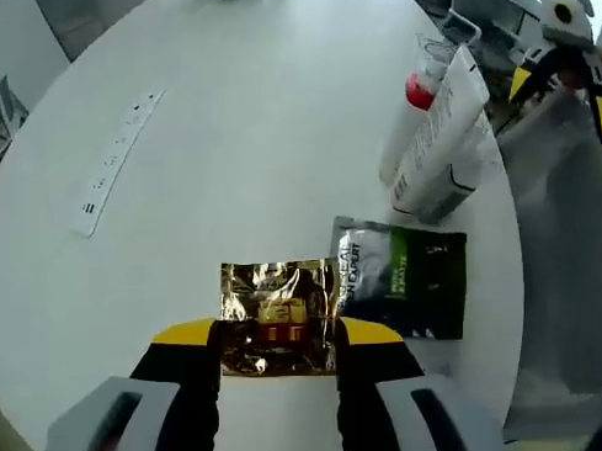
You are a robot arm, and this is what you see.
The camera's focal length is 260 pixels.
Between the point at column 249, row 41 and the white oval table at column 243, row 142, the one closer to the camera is the white oval table at column 243, row 142.
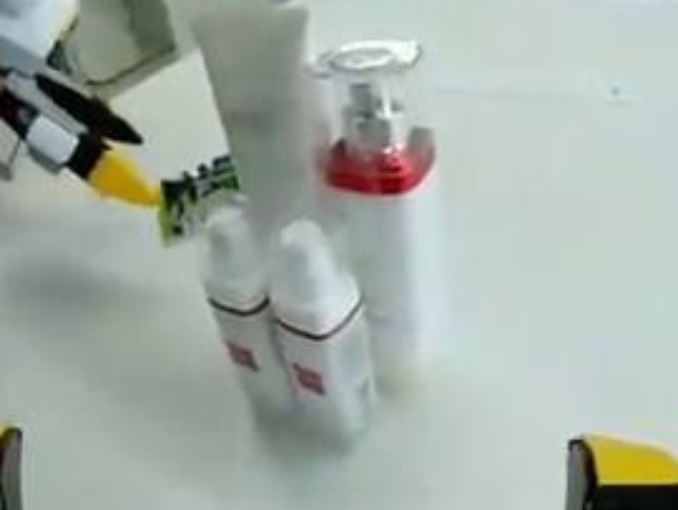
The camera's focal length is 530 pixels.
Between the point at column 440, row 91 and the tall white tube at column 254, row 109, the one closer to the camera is the tall white tube at column 254, row 109.
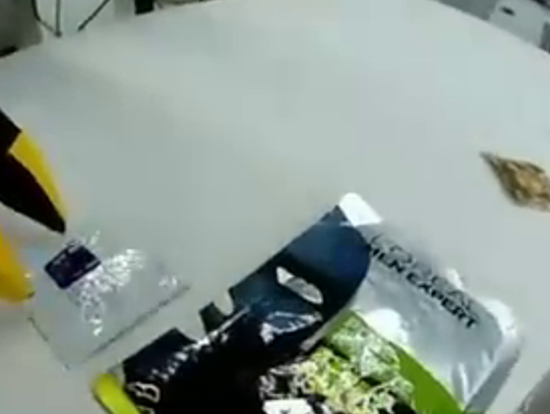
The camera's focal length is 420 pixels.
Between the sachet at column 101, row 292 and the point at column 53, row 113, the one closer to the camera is the sachet at column 101, row 292.
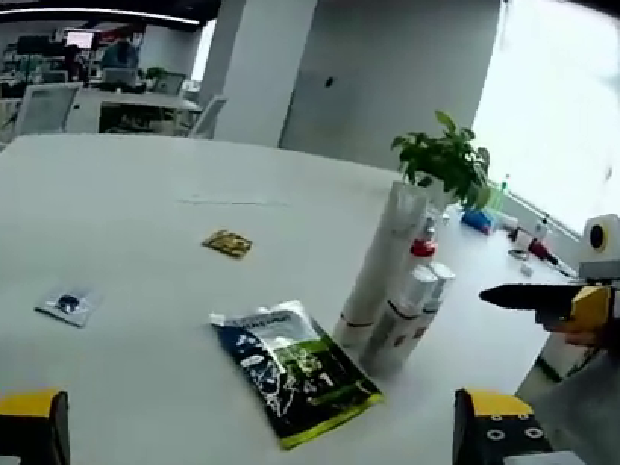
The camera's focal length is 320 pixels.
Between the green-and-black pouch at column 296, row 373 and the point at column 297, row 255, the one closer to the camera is the green-and-black pouch at column 296, row 373.
